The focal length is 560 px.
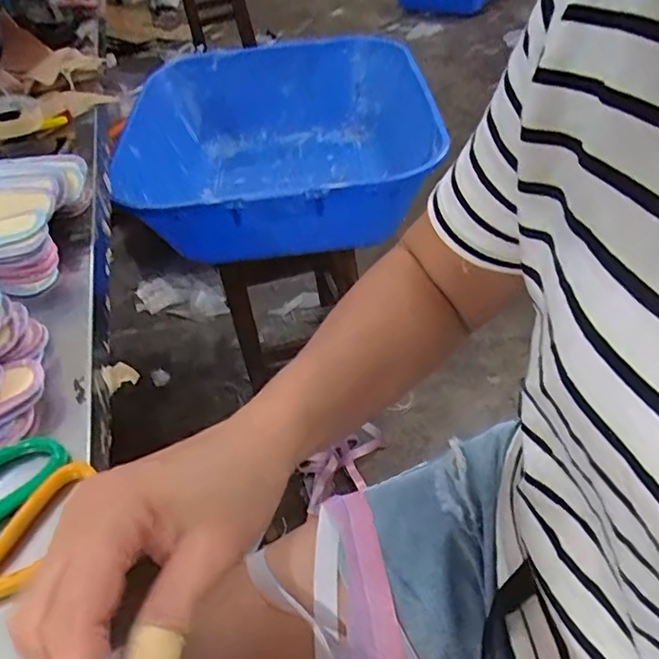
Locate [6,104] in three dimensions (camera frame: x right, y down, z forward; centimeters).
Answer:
(-42.0, -29.3, 73.4)

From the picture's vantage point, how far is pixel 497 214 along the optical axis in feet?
1.009

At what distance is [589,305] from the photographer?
217mm

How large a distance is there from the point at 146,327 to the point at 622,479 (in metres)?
1.451

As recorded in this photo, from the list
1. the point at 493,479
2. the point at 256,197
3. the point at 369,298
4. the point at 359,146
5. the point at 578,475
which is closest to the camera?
the point at 578,475

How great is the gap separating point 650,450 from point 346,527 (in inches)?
11.09

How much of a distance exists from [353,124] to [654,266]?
1.079 m

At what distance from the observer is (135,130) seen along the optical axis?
883mm

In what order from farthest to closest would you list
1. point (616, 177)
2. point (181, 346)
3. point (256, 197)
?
point (181, 346) → point (256, 197) → point (616, 177)

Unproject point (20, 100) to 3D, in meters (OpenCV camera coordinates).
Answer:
(-0.411, -0.304, 0.751)

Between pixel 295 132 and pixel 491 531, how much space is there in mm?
989

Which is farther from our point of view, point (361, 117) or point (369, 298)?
point (361, 117)

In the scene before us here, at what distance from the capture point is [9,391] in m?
0.393

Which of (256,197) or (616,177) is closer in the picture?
(616,177)

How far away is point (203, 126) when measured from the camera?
1.156 m

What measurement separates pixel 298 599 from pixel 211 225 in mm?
522

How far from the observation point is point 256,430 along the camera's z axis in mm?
256

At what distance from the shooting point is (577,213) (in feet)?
0.757

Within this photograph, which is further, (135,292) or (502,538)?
(135,292)

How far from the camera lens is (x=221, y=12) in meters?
2.360

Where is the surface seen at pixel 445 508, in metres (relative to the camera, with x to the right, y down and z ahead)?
(0.085, 0.130, 0.411)

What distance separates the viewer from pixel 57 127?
0.740 m

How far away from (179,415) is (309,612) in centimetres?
111.8
